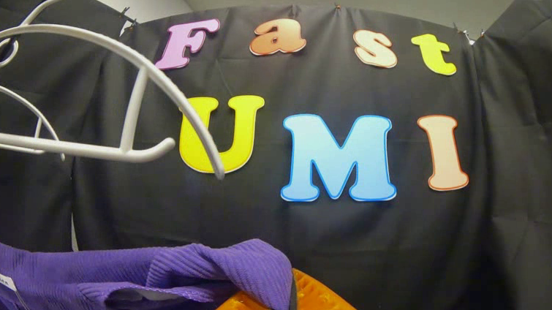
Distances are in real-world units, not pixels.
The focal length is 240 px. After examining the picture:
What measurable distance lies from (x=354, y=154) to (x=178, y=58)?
801mm

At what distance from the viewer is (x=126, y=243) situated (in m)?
0.672

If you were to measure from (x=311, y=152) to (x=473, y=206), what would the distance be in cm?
62.0

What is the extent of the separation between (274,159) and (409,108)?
505mm

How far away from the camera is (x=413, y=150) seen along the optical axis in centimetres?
66.3

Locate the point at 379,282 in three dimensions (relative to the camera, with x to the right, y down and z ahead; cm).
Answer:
(31.9, 45.0, 57.8)

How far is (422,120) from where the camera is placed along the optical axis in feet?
2.218

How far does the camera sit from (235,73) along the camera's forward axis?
794 mm

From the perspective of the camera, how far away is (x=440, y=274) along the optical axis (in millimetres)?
554

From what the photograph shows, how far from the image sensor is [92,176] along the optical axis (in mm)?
711

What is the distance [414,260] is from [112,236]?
1.064m

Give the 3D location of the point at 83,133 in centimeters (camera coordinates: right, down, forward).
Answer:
(-81.2, -11.1, 73.9)

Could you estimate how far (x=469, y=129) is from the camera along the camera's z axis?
0.654 meters

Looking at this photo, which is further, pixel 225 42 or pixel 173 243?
pixel 225 42

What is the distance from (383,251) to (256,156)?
51.9 cm

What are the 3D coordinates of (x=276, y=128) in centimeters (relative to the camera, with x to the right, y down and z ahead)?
(0.0, -9.5, 73.2)

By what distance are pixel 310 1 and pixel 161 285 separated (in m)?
2.747

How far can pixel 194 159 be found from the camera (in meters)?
0.740

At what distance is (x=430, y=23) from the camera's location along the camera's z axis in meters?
0.833

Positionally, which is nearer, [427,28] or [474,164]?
[474,164]
